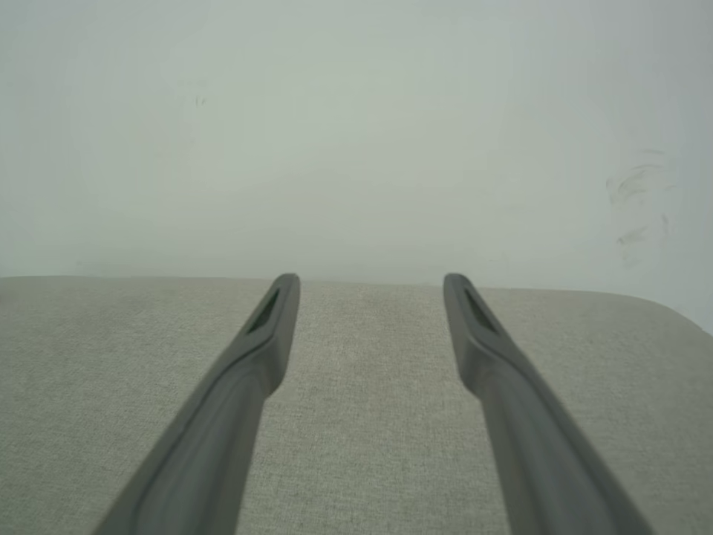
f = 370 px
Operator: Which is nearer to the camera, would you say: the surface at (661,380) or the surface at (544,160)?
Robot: the surface at (661,380)
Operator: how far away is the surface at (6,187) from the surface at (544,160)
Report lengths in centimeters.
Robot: 110.5 cm
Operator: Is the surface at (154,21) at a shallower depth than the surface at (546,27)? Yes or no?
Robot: no
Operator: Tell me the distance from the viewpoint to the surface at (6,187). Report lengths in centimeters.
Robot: 78.3 cm
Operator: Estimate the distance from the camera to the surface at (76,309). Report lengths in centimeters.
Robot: 45.6 cm
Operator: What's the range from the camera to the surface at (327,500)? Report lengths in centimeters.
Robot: 22.6 cm
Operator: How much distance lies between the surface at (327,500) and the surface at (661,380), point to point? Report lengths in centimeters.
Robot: 31.4 cm
